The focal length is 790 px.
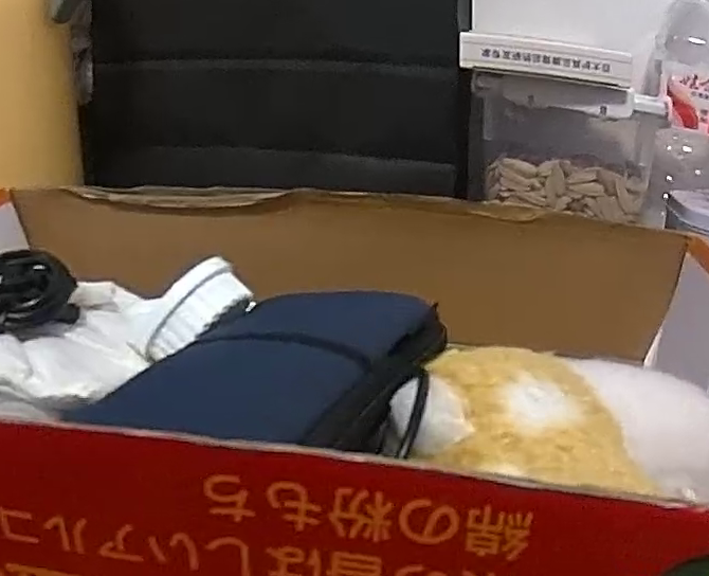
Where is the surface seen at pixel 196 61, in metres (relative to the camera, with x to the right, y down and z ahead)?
(-0.103, -0.161, 0.527)

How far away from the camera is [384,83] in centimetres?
49.7

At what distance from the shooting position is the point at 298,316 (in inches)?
9.00

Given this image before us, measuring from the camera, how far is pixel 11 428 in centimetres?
13.8

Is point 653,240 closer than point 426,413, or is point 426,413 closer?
point 426,413

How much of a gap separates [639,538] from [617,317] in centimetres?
23.3

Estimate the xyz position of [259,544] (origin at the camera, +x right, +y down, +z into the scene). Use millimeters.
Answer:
(-17, 48, 140)

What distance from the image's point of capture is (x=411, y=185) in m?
0.509

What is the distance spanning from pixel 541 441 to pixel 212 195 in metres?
0.225

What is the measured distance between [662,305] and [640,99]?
6.38 inches

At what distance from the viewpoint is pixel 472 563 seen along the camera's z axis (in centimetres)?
13.4

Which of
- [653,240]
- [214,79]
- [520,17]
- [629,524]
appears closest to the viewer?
[629,524]

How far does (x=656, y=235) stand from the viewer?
1.097 ft

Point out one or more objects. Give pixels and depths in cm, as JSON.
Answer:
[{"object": "yellow-and-white plush toy", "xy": [559, 415], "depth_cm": 18.7}]

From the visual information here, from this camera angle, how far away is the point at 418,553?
0.135 metres

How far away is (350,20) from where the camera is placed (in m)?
0.492

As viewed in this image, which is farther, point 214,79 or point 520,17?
point 520,17

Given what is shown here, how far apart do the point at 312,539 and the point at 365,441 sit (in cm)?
5.1
